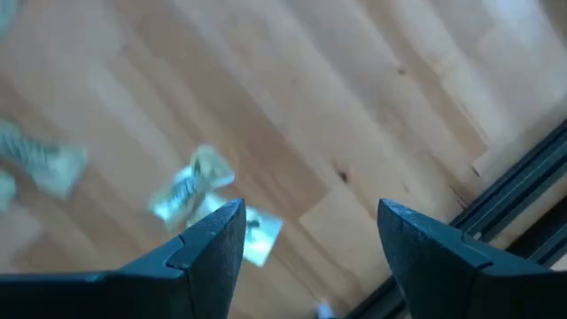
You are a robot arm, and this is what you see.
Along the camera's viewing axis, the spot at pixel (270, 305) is 220 millimeters out.
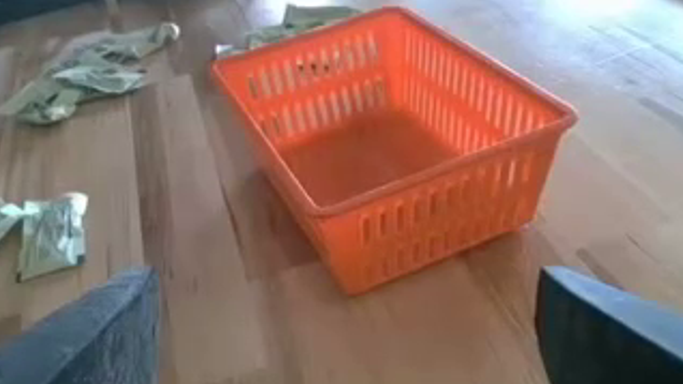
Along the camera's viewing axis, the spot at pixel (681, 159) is 334 millimeters out.
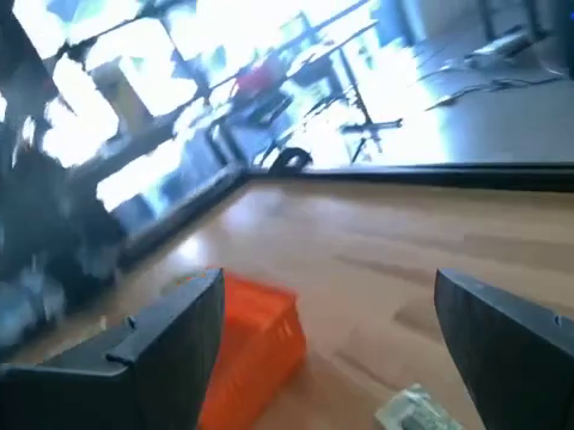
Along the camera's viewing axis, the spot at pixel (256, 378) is 274 millimeters out.
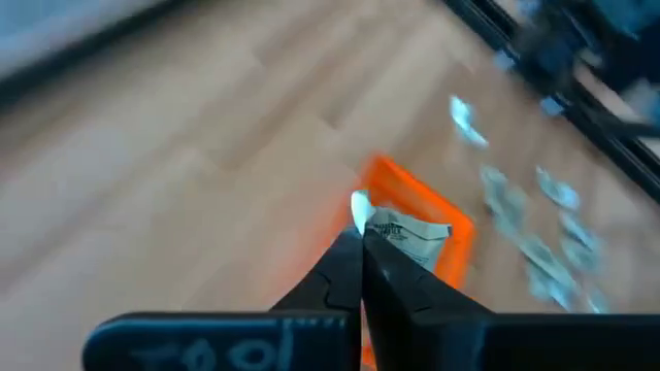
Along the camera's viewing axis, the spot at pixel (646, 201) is 542 millimeters out.
